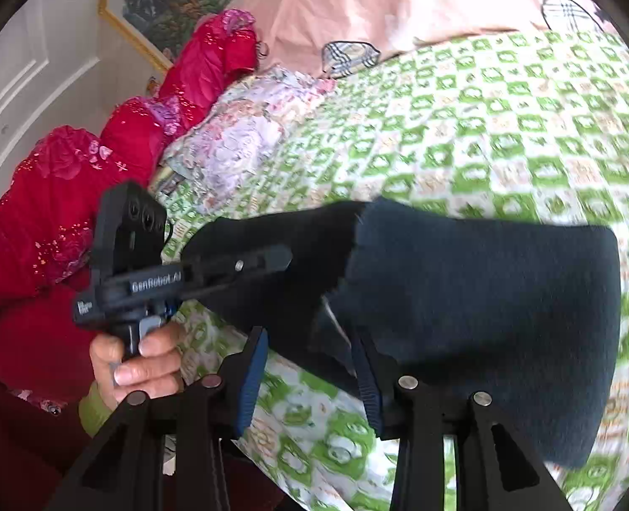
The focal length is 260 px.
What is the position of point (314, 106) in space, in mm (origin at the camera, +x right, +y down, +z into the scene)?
(2, -370, 564)

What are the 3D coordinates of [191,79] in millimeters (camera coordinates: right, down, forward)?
(-333, -490, 529)

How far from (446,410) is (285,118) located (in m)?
0.64

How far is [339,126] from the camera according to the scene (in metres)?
0.42

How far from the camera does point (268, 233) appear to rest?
284 mm

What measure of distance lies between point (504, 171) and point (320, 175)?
25.6cm

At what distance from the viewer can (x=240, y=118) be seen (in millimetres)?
556

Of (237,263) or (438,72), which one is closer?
(237,263)

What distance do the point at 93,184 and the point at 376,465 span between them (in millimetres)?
593

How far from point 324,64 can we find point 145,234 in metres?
0.61

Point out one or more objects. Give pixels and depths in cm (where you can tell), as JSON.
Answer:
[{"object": "pants", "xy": [479, 326]}, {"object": "floral pillow", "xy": [244, 137], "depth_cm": 54.9}]

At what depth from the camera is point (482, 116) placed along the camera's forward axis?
0.24 m

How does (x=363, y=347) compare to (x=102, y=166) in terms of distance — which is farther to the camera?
(x=102, y=166)

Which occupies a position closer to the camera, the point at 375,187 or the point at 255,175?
the point at 375,187

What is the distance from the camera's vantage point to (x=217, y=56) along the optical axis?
51.9cm

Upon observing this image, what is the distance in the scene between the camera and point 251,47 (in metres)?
0.54

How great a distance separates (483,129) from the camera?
22.4 centimetres

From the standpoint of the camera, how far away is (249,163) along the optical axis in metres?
0.56
